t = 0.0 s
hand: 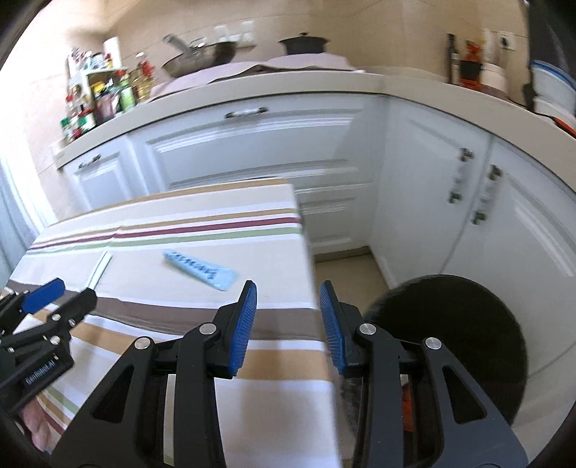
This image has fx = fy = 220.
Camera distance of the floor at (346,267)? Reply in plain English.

Its depth is about 94.0 centimeters.

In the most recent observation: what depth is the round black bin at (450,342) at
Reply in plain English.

Estimated at 25.7 centimeters.

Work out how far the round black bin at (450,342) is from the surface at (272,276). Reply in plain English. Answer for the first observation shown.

Approximately 31.7 centimeters.

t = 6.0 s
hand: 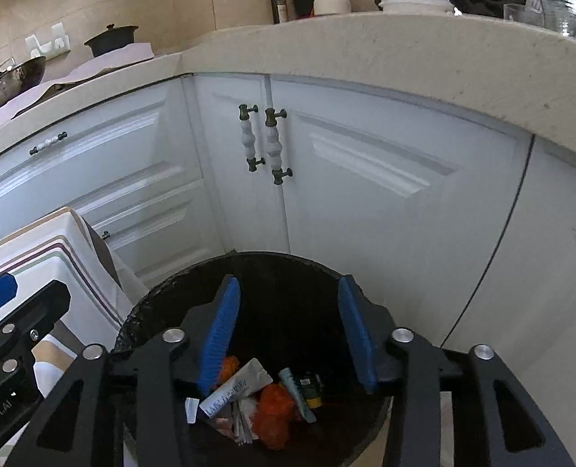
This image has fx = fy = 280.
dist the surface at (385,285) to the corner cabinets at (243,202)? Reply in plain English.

Somewhere around 42.0 centimeters.

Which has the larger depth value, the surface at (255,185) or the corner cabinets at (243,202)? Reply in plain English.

The corner cabinets at (243,202) are farther.

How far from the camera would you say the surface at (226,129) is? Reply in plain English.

The depth is 56.4 centimeters.

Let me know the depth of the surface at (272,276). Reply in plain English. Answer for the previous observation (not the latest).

Somewhere near 20.1 centimeters.

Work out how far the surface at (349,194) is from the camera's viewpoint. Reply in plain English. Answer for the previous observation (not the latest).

Looks like 75.7 centimeters.

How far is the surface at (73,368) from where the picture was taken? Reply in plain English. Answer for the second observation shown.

The depth is 5.8 centimeters.

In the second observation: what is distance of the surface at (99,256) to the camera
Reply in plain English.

I'd estimate 40.0 centimeters.

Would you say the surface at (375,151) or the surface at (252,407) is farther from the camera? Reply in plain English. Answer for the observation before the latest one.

I'd go with the surface at (375,151).

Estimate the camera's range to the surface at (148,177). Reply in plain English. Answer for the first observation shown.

It's roughly 62.3 centimeters from the lens.

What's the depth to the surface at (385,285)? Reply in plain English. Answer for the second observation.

Approximately 33.6 centimeters.

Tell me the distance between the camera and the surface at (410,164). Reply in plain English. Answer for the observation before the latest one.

Roughly 51.3 centimeters from the viewpoint.

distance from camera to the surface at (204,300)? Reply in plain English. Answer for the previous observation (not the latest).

The camera is 18.4 centimeters from the surface at (204,300).

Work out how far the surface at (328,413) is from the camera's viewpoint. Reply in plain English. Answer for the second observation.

Roughly 30.3 centimeters from the viewpoint.

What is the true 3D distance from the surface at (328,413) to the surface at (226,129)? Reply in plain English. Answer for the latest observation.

Around 55.5 centimeters, point to point.

